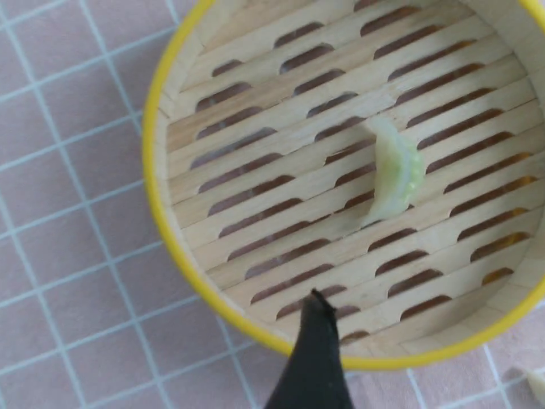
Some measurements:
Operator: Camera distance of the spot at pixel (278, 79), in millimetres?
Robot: 272 mm
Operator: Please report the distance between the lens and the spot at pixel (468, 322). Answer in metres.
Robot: 0.259 m
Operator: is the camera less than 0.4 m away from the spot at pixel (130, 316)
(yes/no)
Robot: yes
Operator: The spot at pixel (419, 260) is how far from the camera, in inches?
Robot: 10.8 in
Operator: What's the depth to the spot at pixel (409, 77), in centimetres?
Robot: 27.2 cm
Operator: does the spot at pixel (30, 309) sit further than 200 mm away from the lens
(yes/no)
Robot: yes
